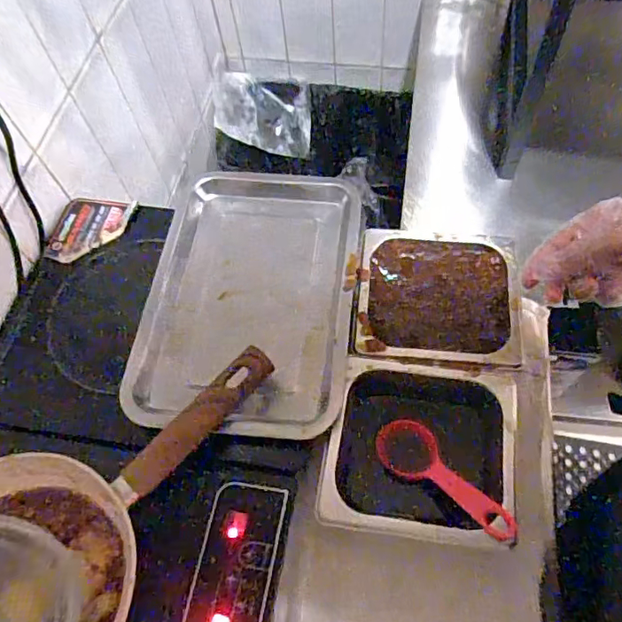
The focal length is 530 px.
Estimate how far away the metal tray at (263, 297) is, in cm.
56.5
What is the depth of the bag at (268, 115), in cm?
115.7
